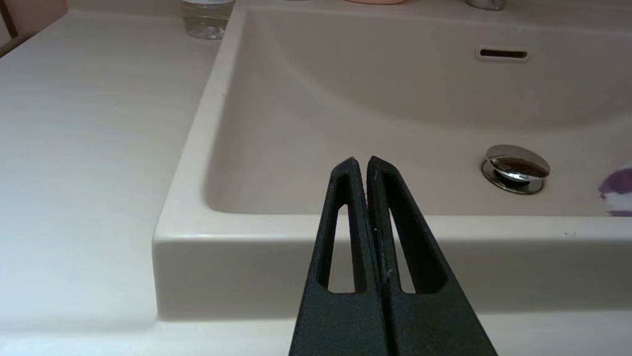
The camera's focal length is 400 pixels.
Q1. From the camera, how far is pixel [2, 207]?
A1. about 248 mm

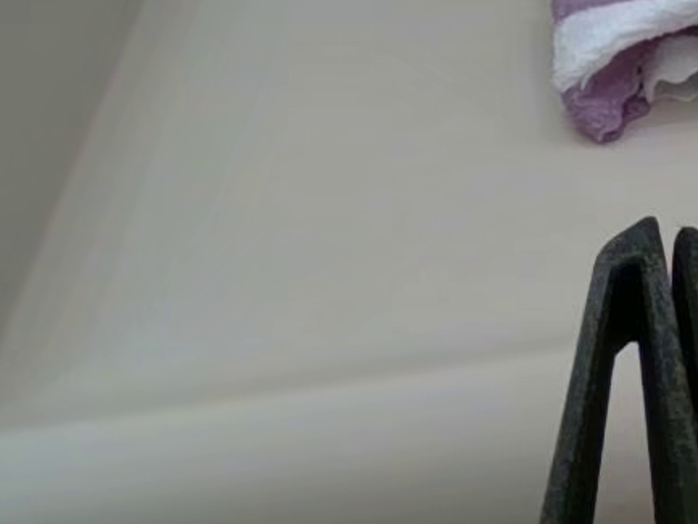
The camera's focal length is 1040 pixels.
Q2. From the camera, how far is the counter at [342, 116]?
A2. about 301 mm

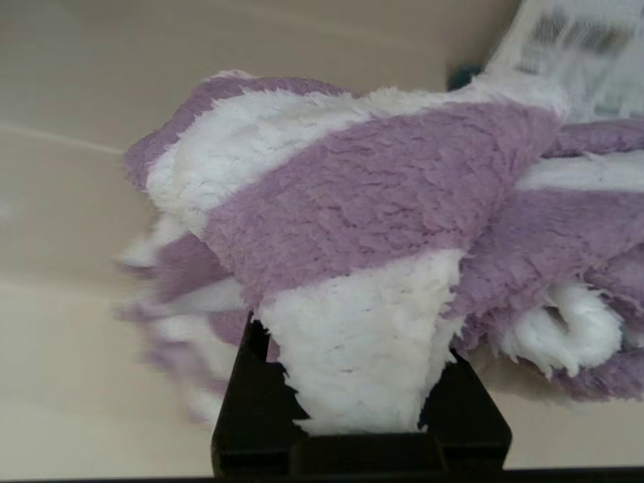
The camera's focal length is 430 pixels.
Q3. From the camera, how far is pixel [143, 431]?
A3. about 215 mm

